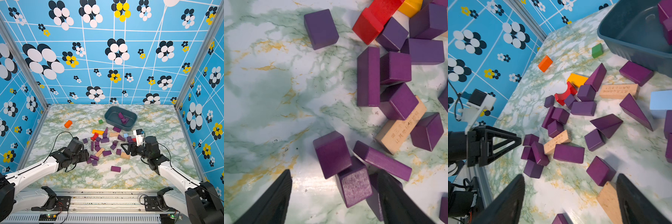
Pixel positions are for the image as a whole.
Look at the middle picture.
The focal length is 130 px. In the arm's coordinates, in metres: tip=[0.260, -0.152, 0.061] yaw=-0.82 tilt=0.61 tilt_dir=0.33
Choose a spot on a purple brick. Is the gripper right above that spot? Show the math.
Purple brick: pixel (354, 184)
Going straight down, the gripper lands at: (325, 164)
Offset right in the image ≈ 0.028 m
Offset up in the image ≈ -0.020 m
Image right, in the arm's axes = (cos(yaw), sin(yaw)) = (cos(-0.82), sin(-0.82)) = (0.682, -0.731)
Image up, in the arm's axes = (-sin(yaw), cos(yaw)) = (0.731, 0.682)
Move = offset right × image right + offset up × image up = 0.028 × (0.682, -0.731) + (-0.020) × (0.731, 0.682) = (0.004, -0.034) m
Goal = tip + move = (0.260, -0.152) + (0.004, -0.034) = (0.264, -0.186) m
Distance to move = √(0.004² + (-0.034)²) = 0.034 m
Lined up (within 0.02 m)? 0.034 ≥ 0.02, so no
